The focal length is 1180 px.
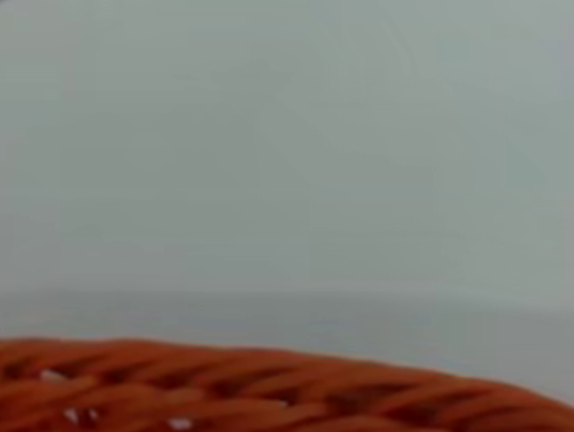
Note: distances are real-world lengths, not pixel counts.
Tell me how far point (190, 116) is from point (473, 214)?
0.321 ft

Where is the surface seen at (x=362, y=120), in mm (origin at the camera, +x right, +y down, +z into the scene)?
(21, -27, 332)

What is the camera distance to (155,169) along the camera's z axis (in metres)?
0.355

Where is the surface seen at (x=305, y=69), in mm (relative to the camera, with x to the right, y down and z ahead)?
(5, -43, 347)

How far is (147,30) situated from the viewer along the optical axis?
0.378 m

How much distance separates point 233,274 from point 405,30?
8.6 cm

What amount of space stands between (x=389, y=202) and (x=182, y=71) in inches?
3.43

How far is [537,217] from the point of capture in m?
0.298

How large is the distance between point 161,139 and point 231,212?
37 mm

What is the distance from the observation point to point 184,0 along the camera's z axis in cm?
37.6

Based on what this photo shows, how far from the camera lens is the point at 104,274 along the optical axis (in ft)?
1.137

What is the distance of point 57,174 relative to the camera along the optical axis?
1.213ft

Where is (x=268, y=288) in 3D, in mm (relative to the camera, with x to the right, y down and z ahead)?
(-5, 20, 323)

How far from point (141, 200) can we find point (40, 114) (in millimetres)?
55

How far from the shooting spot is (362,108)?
13.13 inches

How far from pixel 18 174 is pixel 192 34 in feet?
0.232

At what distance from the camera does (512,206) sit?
303 millimetres

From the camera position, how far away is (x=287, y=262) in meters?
0.323
